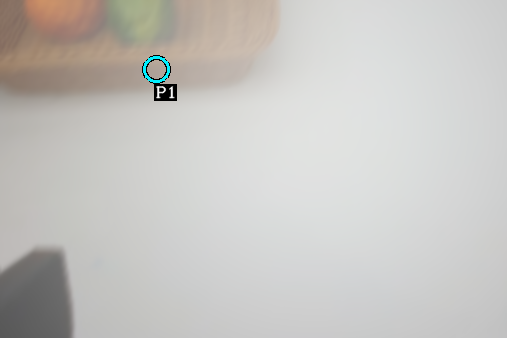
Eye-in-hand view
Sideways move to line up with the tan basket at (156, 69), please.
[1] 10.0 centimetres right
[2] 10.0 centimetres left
[2]

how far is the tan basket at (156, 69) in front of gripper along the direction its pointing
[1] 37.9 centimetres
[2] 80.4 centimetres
[1]

